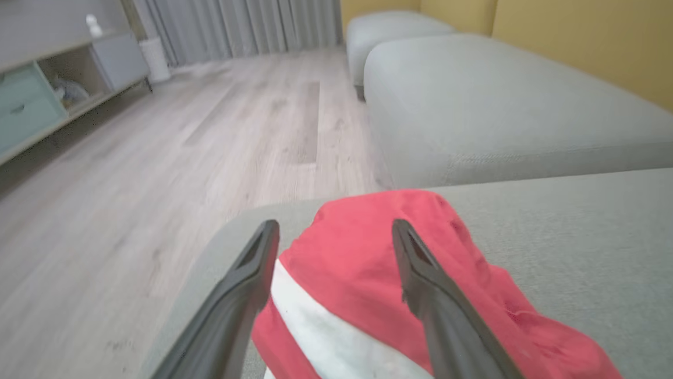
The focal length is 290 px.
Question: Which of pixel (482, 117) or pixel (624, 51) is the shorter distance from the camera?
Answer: Pixel (482, 117) is closer to the camera.

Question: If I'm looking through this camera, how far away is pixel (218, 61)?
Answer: I'd say 322.1 cm.

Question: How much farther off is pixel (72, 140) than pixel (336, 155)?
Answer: That's about 52.1 cm.

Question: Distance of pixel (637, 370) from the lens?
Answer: That's 18.2 cm.

